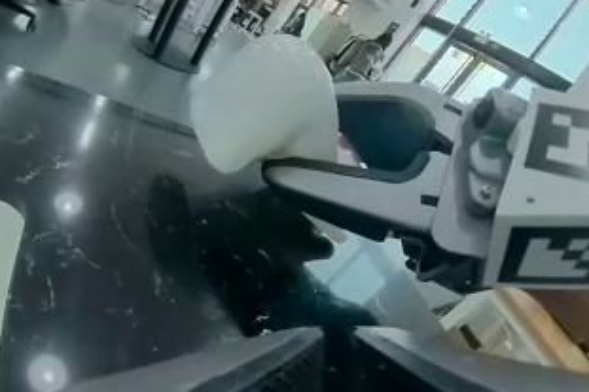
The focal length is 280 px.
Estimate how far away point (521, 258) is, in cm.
11.3
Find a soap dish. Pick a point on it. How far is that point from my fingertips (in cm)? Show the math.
Where the fingertips would meet: pixel (354, 316), depth ≈ 11.0 cm
Soap dish: pixel (262, 106), depth ≈ 13.7 cm
Ahead = object depth - fingertip depth = 13.7 - 11.0 = 2.7 cm
Right of the fingertips ≈ -4.4 cm
Down from the fingertips ≈ -9.3 cm
Distance = √(ahead² + right² + down²) = √(2.7² + (-4.4)² + (-9.3)²) = 10.6 cm
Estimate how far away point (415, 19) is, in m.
4.904
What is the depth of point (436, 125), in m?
0.173
